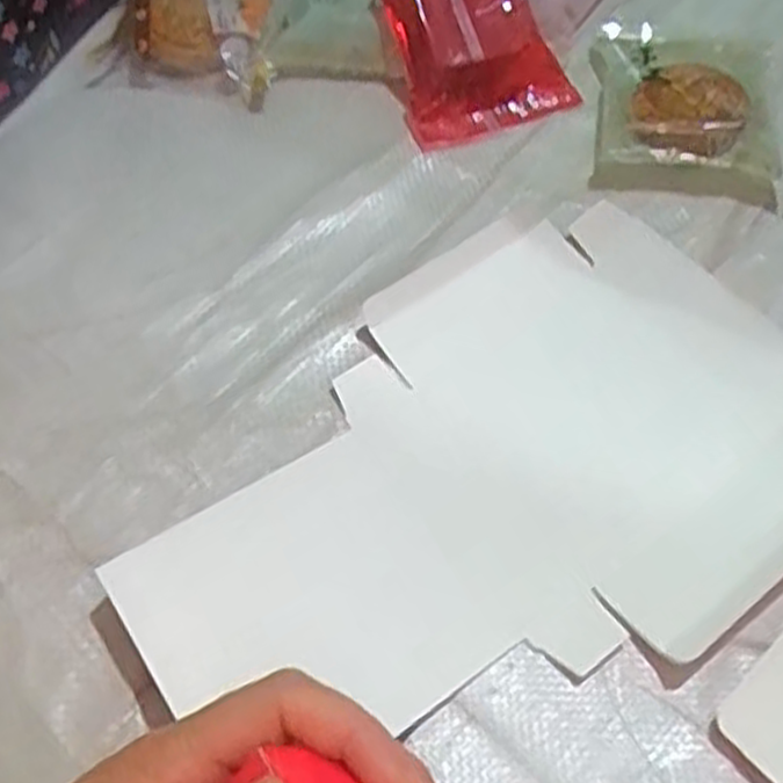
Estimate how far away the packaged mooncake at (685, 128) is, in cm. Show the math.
Edges: (595, 134), (776, 134)
True span ≈ 10.9 cm
Span in pixels = 776 - 595 = 181 px
Focal length ≈ 900 px
Distance from the camera = focal length * true span / span in pixels = 900 * 10.9 / 181 = 54.2 cm
